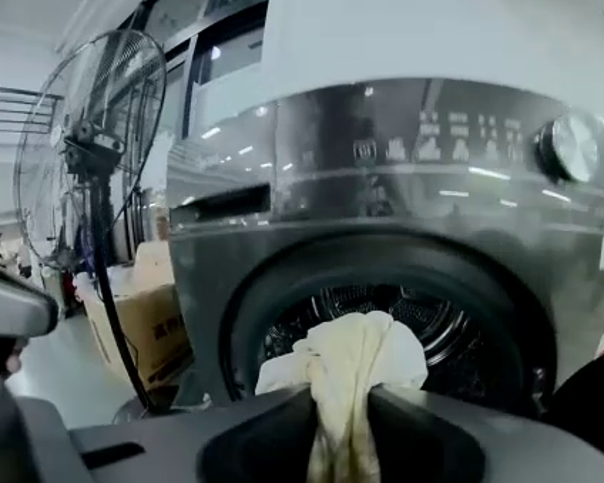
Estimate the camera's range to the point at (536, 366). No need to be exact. 12 centimetres
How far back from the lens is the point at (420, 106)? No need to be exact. 16 centimetres
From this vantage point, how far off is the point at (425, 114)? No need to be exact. 16 centimetres
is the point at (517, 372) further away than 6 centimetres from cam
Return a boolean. true
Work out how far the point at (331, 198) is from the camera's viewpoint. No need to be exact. 20 centimetres
